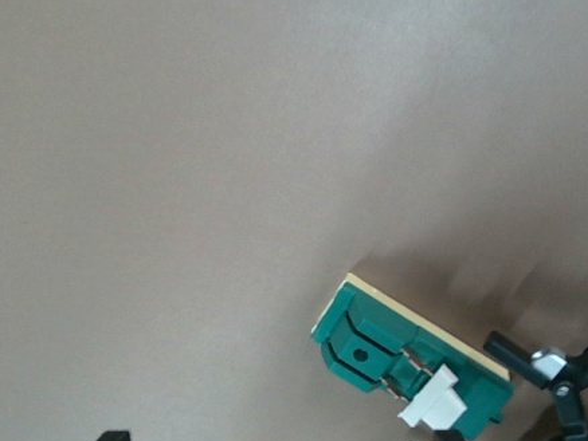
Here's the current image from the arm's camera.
What distance is the switch seen at column 385, row 337 from the camera at in m? Number only.
=> 0.282
At what distance from the camera does the spot at column 296, row 24 appear in m? Number only.
=> 0.307
How far away from the viewer does the spot at column 559, row 82 sit in m? Number only.
=> 0.277
Check whether the spot at column 424, row 119 lies at a greater depth than the spot at column 89, row 221.
=> No
